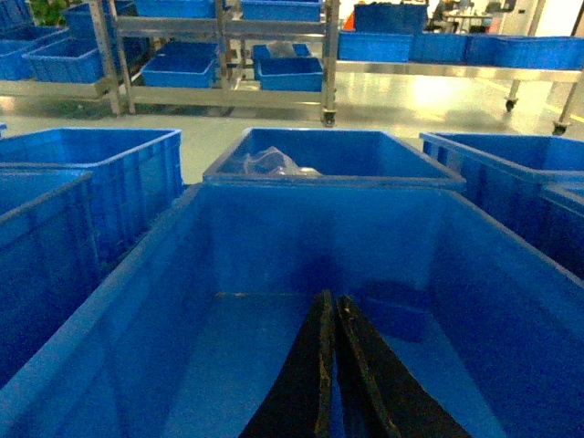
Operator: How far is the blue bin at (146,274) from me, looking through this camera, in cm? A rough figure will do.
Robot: About 27 cm.
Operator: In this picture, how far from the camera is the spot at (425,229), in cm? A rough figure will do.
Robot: 46 cm, roughly.
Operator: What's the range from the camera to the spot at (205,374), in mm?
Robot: Somewhere near 370 mm.
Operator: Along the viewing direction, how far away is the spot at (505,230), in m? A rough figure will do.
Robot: The depth is 0.33 m.
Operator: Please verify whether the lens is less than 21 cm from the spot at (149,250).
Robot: no
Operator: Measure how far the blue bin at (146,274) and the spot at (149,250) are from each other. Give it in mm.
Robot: It's about 20 mm.
